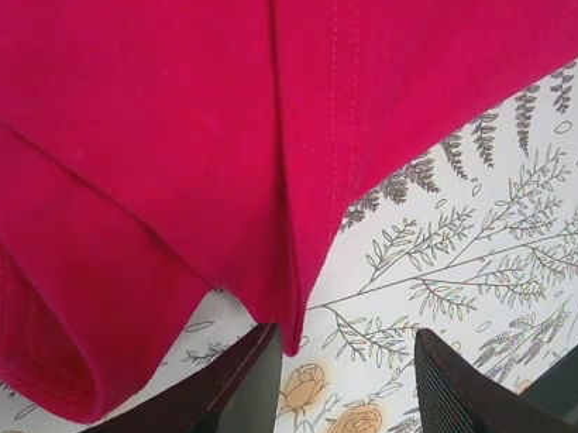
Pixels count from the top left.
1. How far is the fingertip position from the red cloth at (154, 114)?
7.3cm.
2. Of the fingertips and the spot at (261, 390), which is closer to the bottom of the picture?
The spot at (261, 390).
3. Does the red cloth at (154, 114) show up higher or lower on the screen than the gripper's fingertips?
Higher.
